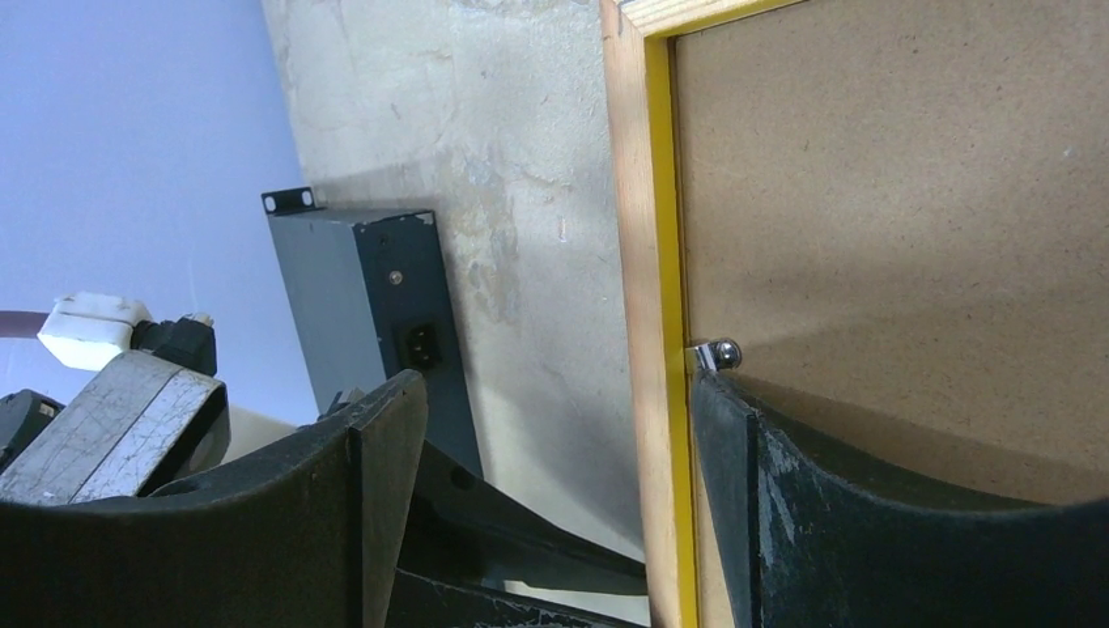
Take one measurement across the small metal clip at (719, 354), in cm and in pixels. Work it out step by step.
True size ≈ 1.5 cm
Edge pixels: (685, 359), (741, 352)
Apparent size = sqrt((741 - 685)^2 + (359 - 352)^2) = 56 px
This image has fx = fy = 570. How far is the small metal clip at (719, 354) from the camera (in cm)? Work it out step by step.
Distance = focal length * true size / apparent size = 570 * 1.5 / 56 = 15.3 cm
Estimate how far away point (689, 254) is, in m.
0.148
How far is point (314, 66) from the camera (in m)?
0.414
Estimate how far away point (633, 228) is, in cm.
15.0
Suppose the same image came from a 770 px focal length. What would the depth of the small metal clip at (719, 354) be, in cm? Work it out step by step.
Distance = focal length * true size / apparent size = 770 * 1.5 / 56 = 20.6 cm
